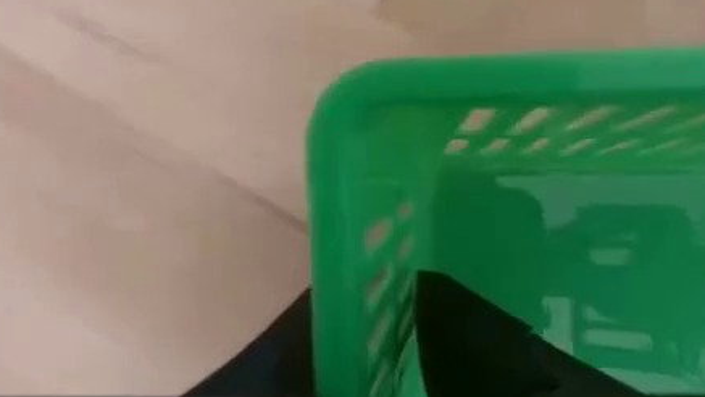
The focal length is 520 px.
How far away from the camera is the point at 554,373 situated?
0.212 feet

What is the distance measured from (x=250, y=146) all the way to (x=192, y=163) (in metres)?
0.014

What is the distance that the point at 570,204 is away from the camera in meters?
0.112

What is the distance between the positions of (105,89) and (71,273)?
0.147ft

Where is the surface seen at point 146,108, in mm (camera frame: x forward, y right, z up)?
(119, -47, 20)

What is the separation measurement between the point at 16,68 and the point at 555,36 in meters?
0.121

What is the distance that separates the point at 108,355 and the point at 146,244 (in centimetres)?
3.0

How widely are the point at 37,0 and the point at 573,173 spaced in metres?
0.126

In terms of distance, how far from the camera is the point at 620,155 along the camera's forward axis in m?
0.106

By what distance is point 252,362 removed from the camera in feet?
0.218

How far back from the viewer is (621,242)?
11.2 cm

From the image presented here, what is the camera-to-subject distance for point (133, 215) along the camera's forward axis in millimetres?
121

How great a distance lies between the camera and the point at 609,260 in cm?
11.3

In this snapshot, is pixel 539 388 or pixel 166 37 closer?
pixel 539 388

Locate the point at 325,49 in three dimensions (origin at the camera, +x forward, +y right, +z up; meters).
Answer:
(0.113, -0.006, 0.032)

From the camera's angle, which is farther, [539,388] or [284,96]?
[284,96]

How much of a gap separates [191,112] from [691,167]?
4.21 inches

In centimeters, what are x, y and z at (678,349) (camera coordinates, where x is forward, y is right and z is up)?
(11.4, 7.0, -3.3)

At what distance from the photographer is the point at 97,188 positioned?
12.2cm

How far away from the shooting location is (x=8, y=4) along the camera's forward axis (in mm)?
120
